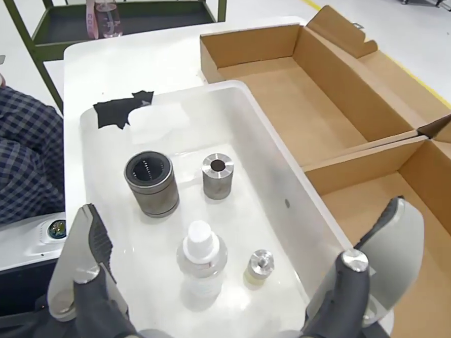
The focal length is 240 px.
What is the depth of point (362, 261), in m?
0.083
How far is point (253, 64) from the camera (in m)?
0.497
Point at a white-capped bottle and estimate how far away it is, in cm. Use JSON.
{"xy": [200, 262], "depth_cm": 18.5}
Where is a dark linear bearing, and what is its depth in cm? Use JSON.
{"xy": [152, 183], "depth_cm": 25.0}
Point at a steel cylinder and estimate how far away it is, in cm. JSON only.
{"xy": [217, 176], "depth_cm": 28.2}
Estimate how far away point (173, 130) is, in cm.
32.3
